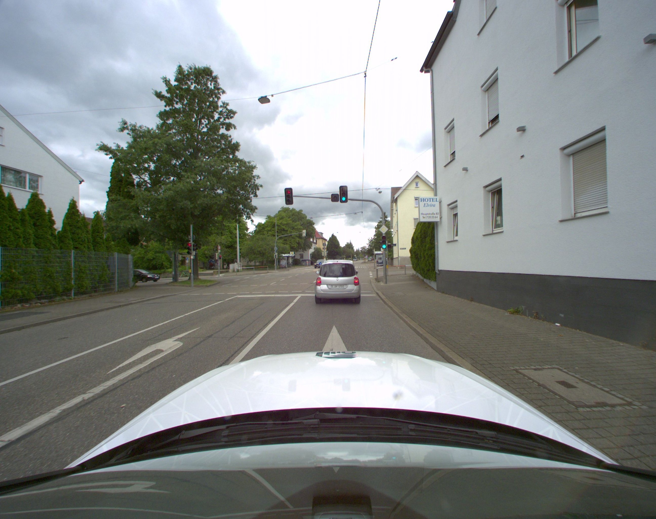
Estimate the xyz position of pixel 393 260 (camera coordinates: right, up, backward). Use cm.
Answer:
(1117, -44, -4516)

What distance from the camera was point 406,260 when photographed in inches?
1318

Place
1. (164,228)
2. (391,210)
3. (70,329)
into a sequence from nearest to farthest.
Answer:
(70,329), (164,228), (391,210)

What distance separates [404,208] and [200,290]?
2724 cm

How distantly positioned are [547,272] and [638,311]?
1.58m

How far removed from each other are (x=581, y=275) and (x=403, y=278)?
42.8 feet

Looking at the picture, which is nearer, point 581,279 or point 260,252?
point 581,279

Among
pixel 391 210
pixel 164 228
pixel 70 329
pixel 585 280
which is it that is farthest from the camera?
pixel 391 210

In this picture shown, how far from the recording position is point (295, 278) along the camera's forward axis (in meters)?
21.0

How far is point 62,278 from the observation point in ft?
34.1

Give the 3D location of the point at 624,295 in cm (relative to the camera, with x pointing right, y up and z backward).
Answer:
(457, -57, -385)

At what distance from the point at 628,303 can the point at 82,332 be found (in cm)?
1086

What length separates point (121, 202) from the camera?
1660cm

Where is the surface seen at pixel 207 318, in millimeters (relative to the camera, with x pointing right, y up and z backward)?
(-3502, -1667, -6878)

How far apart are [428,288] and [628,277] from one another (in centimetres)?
788

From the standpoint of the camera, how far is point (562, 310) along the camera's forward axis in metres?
4.85

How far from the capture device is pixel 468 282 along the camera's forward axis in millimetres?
8119

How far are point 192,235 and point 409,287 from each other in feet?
56.1

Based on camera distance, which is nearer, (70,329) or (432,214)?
(70,329)

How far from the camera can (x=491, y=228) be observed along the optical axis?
7.25m

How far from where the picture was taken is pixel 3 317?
7.41m

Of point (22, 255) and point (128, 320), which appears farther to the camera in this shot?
point (22, 255)

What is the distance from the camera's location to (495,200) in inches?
283
